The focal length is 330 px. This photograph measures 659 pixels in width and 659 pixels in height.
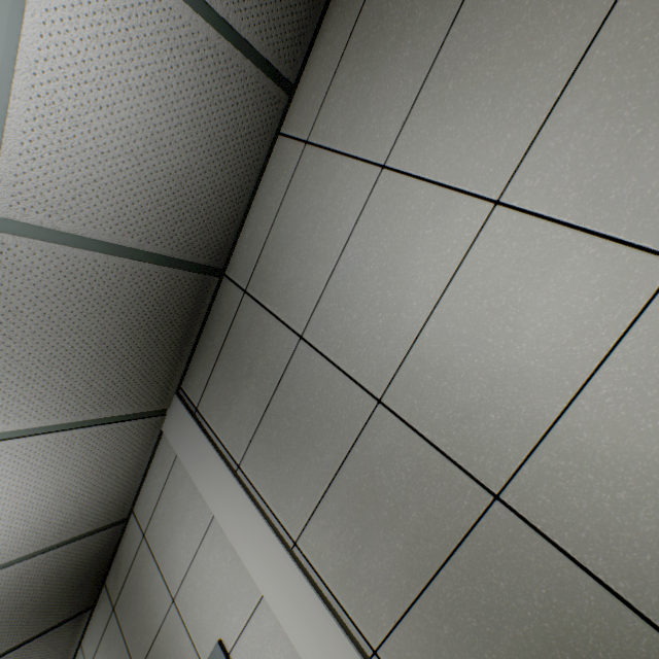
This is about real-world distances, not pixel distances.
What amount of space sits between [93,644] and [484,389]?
383 cm

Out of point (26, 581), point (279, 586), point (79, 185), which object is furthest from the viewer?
point (26, 581)

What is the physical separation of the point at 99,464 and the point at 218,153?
1923mm

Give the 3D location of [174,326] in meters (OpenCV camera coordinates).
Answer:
(-0.88, -0.01, 1.87)

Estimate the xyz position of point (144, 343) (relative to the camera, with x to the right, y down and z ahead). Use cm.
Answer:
(-101, 8, 179)

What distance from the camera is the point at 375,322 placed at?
1.33 m

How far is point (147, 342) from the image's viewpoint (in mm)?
1803

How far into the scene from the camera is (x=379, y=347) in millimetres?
1312

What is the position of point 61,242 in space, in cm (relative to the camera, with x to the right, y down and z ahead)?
(-108, -35, 132)

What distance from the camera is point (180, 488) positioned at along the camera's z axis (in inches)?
82.3

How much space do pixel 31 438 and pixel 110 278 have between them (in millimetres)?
915

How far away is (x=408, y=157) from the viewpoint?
1281mm

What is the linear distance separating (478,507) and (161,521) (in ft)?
6.87

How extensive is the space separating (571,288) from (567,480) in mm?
548

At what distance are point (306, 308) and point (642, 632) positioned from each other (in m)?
1.44

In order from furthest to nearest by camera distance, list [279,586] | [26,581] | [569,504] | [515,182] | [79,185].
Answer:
[26,581], [279,586], [79,185], [515,182], [569,504]

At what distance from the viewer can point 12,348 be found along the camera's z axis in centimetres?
138

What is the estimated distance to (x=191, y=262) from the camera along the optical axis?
175 cm

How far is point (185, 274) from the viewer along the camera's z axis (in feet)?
5.74

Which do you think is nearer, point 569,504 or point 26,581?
point 569,504

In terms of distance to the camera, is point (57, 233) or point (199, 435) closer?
point (57, 233)

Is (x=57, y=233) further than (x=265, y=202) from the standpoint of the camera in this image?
No

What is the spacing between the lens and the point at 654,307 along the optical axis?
2.79 feet
